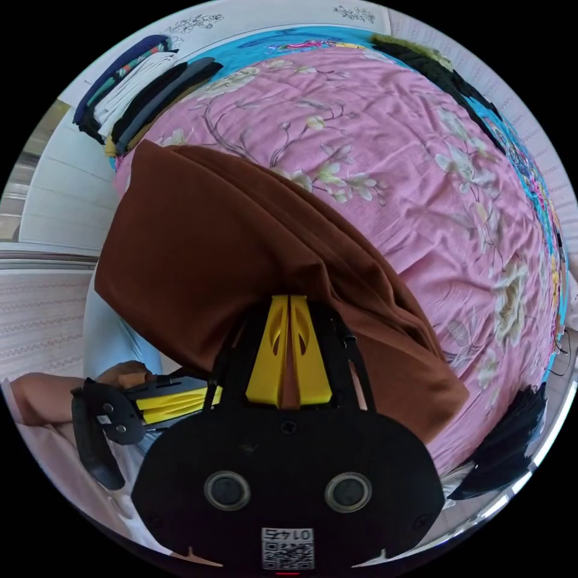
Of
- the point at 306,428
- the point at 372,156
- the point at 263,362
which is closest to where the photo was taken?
the point at 306,428

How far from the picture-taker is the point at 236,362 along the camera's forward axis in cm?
7.1

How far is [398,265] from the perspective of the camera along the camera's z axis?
0.180 metres

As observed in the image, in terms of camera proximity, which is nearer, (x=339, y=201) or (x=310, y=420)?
(x=310, y=420)

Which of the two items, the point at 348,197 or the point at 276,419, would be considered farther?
the point at 348,197

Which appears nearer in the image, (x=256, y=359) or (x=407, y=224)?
(x=256, y=359)

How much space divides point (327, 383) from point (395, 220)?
209mm

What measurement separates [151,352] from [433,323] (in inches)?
22.47

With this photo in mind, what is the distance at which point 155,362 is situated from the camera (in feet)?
1.062

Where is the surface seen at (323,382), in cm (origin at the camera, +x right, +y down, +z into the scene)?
(1.4, 3.7, 6.3)

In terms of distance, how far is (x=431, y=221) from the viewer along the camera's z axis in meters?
0.173

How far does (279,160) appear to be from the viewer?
18.3 cm

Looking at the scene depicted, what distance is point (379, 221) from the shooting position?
0.177 m

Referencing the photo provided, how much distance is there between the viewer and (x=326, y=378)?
6.5 cm

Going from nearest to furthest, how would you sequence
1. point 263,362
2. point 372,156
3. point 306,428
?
point 306,428 → point 263,362 → point 372,156

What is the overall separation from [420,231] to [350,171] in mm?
122

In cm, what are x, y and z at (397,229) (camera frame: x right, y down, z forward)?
(13.7, -8.1, 17.7)

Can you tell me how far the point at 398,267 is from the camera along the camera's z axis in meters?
0.181

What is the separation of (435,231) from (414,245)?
1.95 inches

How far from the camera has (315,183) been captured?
18.0 centimetres

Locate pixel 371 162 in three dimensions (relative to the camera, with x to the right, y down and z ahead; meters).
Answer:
(0.113, -0.179, 0.173)

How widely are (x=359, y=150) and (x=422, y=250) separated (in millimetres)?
164

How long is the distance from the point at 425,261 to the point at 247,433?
254mm
